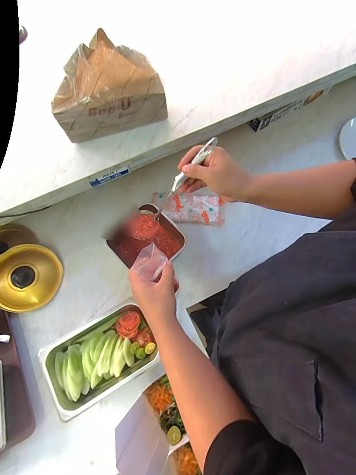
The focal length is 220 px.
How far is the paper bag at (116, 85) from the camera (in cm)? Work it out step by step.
Endpoints: (51, 101), (166, 101)
Real size ≈ 22.5 cm
Apparent size = 166 - 51 = 115 px
Distance = focal length × real size / apparent size = 220 × 22.5 / 115 = 43.0 cm
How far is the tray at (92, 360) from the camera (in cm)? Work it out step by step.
Endpoints: (47, 383), (147, 326)
Real size ≈ 27.5 cm
Apparent size = √((147 - 47)² + (383 - 326)²) = 115 px
Distance = focal length × real size / apparent size = 220 × 27.5 / 115 = 52.6 cm
